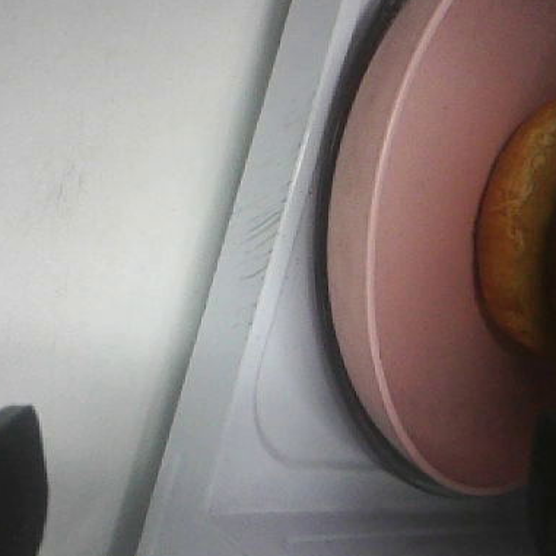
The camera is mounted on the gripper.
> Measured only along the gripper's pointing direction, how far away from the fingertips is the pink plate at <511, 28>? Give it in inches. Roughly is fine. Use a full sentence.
For the fingertips to be even with the pink plate at <511, 28>, the arm must advance 7 in.
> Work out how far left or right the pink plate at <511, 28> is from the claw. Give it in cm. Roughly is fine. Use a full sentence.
To be in line with the pink plate at <511, 28>, the fingertips should slide 8 cm to the right.
